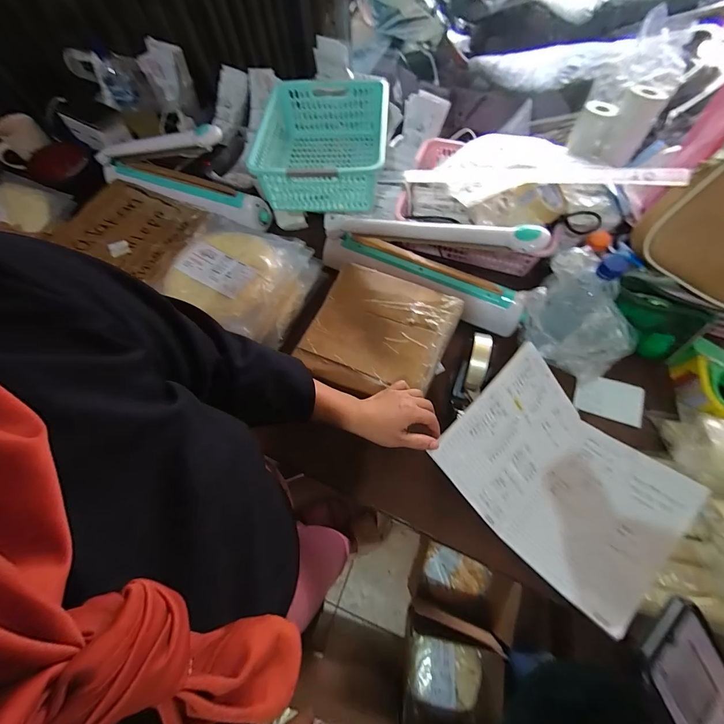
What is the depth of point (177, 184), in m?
0.671
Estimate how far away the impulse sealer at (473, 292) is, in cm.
59.8
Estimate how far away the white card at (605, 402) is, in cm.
59.7
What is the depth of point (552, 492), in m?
0.462
